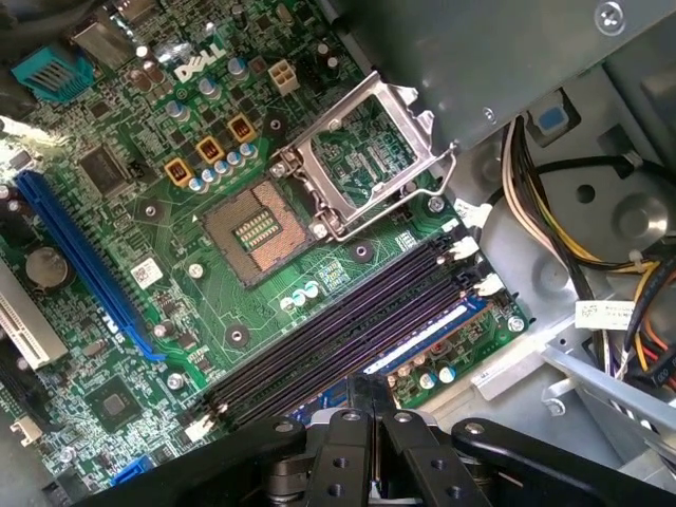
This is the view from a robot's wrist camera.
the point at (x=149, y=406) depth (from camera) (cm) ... 21.1
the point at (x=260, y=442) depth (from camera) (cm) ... 9.7
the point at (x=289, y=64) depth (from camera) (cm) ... 20.2
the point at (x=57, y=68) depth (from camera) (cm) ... 18.4
